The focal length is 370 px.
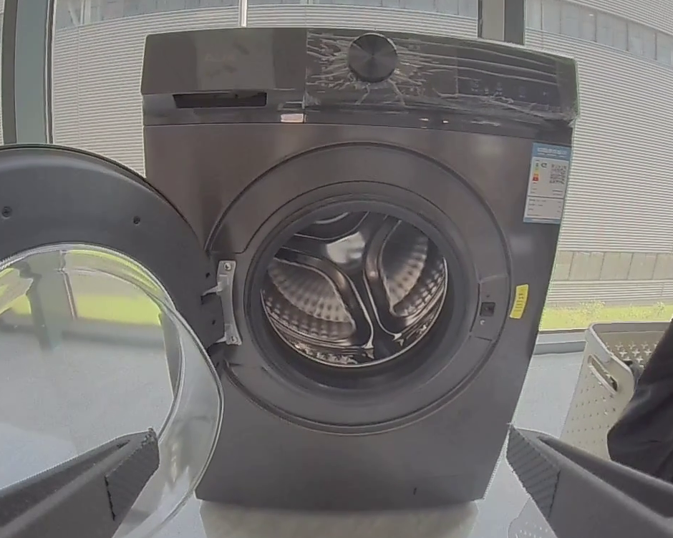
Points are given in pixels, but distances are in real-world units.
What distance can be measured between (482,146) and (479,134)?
0.054 ft

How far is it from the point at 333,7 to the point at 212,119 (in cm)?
76.9

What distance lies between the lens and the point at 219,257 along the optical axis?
0.508 metres

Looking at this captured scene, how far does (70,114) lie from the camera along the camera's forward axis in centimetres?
102.1

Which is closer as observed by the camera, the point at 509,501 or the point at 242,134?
the point at 242,134

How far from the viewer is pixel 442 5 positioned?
3.081 ft

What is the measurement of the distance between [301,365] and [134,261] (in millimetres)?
323

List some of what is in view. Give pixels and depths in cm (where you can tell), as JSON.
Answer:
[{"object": "open door", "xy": [11, 330]}, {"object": "machine", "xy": [369, 257], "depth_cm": 53.7}]

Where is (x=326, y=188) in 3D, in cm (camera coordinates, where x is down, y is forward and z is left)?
(-10.6, 48.3, 1.4)

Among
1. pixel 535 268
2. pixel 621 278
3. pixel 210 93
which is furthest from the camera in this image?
pixel 621 278

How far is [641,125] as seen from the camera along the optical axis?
1.057m

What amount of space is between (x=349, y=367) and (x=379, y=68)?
44.1 centimetres

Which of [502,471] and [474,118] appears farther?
[502,471]

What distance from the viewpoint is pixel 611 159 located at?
1101 mm

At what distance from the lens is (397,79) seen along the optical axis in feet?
1.393

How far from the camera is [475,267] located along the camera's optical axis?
52.9 centimetres

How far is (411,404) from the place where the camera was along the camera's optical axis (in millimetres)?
601

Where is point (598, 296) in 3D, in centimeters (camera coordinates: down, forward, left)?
(11.8, 129.1, -103.1)
